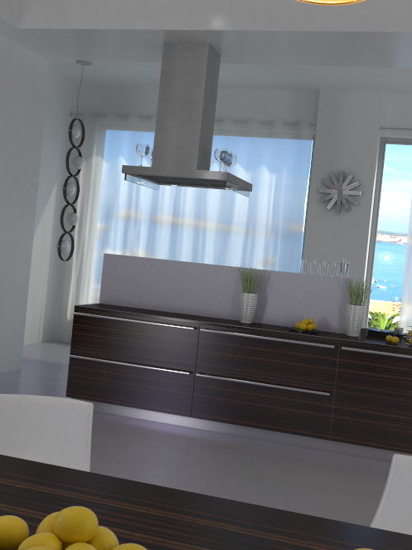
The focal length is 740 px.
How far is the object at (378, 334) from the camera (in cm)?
607.8
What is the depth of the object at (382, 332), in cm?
607.8
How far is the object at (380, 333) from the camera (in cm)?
607.8
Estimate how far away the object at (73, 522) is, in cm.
137.8
